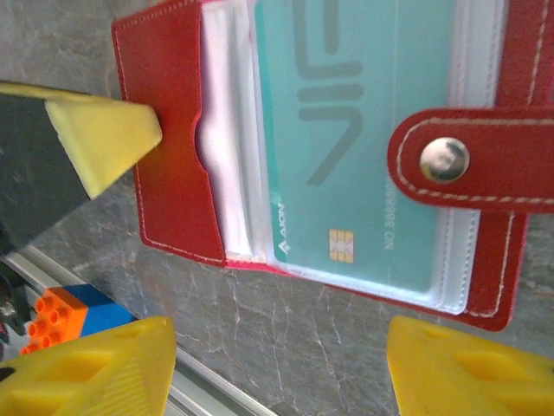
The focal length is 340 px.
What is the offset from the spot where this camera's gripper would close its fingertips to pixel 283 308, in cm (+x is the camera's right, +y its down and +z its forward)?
(0.1, 0.9, 5.2)

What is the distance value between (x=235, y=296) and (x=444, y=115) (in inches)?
4.75

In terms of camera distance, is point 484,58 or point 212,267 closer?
point 484,58

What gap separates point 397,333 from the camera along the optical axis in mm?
86

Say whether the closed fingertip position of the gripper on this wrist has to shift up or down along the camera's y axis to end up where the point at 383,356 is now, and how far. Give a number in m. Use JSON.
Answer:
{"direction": "down", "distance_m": 0.021}

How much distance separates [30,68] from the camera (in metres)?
0.198

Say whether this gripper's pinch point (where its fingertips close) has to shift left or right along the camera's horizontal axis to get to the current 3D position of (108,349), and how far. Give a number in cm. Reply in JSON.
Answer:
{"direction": "left", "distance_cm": 3.7}

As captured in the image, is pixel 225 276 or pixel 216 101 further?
pixel 225 276

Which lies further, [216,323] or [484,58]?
[216,323]

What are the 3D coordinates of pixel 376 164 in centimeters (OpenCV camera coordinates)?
(2.7, -1.1, 9.5)

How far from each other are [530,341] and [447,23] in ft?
0.294

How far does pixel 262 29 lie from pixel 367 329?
109mm

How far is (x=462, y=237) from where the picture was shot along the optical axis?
0.090 metres

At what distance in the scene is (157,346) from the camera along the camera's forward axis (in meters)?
0.081

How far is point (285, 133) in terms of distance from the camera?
0.352 ft

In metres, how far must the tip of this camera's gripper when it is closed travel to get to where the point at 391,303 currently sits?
0.043

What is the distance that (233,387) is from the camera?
0.589 feet

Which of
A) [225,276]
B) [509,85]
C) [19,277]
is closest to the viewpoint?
[509,85]

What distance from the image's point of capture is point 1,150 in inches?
4.12

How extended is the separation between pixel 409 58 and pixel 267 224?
0.070m

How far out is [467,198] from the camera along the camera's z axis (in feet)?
0.243

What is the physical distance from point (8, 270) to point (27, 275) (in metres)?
0.030

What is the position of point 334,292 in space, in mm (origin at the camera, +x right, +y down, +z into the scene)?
(21, 33, 128)

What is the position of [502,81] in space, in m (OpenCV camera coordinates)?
(0.051, -0.028, 0.076)

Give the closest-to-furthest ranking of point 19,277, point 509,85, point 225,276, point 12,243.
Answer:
1. point 509,85
2. point 12,243
3. point 225,276
4. point 19,277

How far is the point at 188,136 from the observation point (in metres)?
0.132
